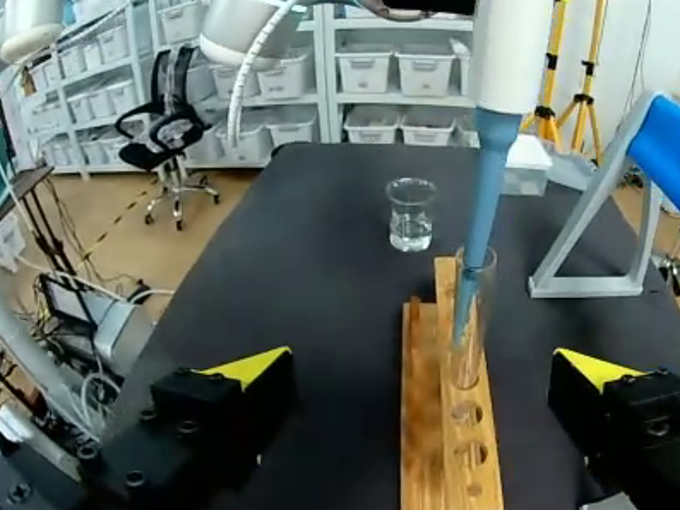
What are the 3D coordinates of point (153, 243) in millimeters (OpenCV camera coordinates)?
(-1096, -42, 1900)

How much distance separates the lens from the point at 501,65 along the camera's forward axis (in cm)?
9.8

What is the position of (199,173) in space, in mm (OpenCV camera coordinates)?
(-1055, -562, 2474)

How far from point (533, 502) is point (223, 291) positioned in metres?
0.424

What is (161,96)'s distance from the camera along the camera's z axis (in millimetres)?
1903

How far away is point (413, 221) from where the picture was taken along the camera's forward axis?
1.481 ft

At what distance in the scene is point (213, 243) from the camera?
54.6 centimetres

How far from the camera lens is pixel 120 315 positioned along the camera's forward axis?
1.032m

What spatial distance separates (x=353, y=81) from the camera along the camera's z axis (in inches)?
69.52

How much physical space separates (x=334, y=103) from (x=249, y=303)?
1698mm

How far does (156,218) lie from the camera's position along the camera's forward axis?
2098 mm

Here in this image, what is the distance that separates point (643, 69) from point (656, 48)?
204 millimetres

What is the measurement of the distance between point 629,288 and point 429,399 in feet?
0.994

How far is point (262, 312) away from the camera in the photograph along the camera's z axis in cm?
43.3

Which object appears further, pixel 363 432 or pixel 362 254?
pixel 362 254

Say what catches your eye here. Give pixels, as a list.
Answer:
- clear glass test tube (468, 349)

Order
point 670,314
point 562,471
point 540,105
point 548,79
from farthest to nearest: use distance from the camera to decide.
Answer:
point 540,105
point 548,79
point 670,314
point 562,471

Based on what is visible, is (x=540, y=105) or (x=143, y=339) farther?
(x=540, y=105)
